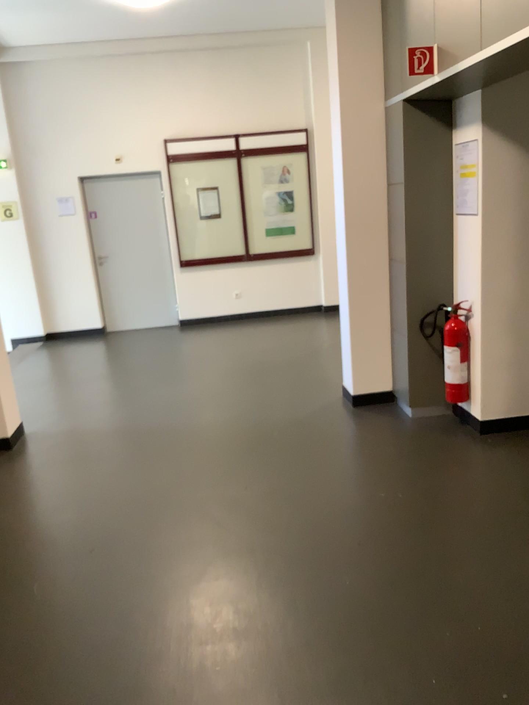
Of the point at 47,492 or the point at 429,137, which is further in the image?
the point at 429,137

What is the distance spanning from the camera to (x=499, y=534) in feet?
8.81

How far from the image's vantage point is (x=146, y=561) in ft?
8.84

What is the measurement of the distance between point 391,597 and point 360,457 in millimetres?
1305

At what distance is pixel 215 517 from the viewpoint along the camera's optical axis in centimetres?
303

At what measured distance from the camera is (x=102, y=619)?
2342mm

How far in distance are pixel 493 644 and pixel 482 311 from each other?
2.03 meters

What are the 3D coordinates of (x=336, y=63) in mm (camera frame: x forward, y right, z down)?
(3908, 481, -1859)

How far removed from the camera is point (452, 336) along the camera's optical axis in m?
3.91

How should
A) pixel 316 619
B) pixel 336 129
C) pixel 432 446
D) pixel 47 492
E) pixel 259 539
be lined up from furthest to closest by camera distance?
pixel 336 129
pixel 432 446
pixel 47 492
pixel 259 539
pixel 316 619

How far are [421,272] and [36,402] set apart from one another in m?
3.28

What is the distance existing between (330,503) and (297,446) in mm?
789

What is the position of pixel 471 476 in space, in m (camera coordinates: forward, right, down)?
(3.23, 1.13, 0.72)

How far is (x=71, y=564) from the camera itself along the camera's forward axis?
2719 mm

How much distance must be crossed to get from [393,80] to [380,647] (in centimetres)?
315

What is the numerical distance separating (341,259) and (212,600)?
8.45 ft

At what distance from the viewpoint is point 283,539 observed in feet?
9.11

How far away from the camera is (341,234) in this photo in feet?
13.7

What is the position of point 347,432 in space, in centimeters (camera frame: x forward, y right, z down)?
(399, 57, 59)

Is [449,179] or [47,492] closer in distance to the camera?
[47,492]

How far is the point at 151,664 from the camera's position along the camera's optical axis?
210 cm

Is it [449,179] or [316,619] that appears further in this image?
[449,179]

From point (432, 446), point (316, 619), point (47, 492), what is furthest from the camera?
point (432, 446)
